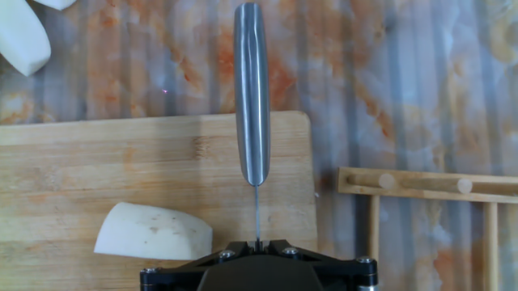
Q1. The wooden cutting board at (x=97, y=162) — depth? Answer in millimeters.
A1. around 309 mm

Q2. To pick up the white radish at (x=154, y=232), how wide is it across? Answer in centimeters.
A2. around 4.1 cm

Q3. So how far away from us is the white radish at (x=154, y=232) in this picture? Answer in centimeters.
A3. around 27.0 cm

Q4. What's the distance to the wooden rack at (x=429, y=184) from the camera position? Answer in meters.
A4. around 0.298 m

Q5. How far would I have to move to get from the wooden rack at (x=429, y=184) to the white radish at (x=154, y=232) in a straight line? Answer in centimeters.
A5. around 22.0 cm

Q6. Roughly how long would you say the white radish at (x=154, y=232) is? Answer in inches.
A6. around 3.2 in

